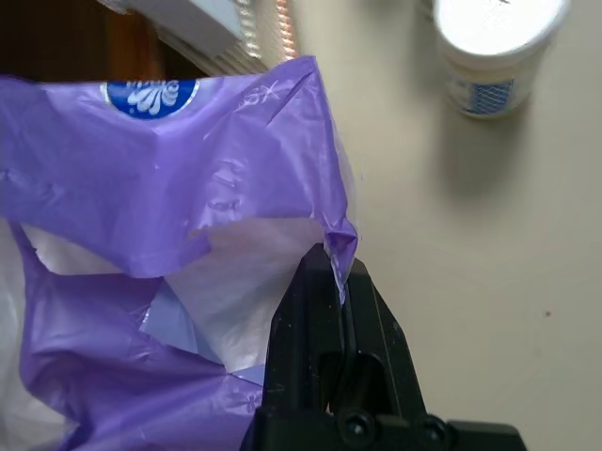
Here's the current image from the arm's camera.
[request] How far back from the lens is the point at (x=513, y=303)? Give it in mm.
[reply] 215 mm
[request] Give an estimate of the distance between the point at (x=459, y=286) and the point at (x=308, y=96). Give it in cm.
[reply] 17.7 cm
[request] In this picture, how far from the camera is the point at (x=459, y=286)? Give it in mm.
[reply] 228 mm
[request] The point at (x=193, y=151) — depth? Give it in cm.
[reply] 10.0 cm
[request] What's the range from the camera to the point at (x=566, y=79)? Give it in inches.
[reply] 8.4 in
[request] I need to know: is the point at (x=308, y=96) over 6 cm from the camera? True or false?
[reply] true
